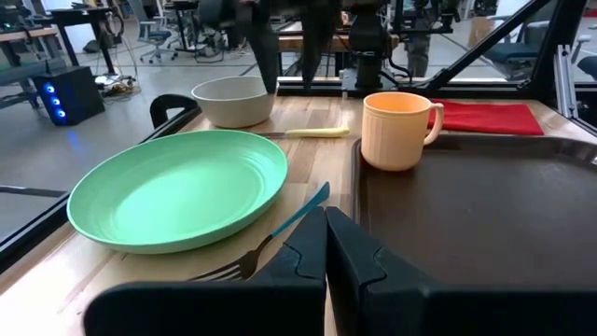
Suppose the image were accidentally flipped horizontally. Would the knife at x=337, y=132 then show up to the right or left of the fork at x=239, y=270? left
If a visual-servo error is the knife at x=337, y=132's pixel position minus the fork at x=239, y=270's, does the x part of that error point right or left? right
